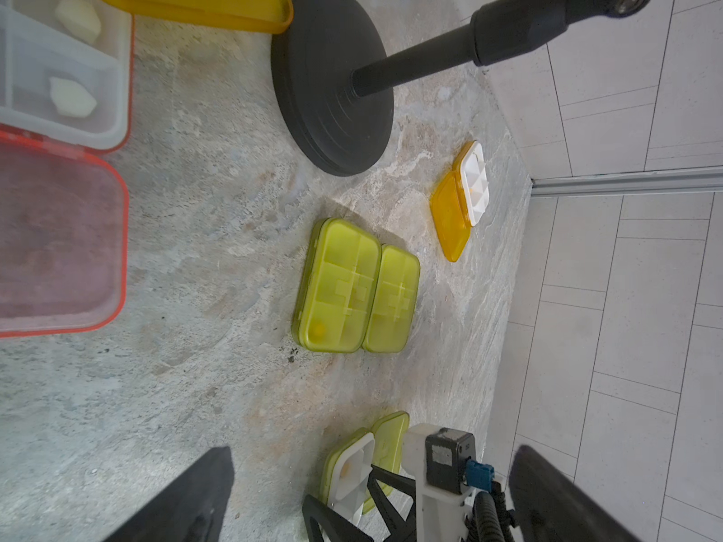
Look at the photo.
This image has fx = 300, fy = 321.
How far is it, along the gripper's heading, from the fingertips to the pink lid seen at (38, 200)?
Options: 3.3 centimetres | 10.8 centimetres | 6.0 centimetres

6.0 centimetres

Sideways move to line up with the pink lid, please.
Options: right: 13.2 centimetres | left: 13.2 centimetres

left: 13.2 centimetres

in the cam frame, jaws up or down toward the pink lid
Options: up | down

up

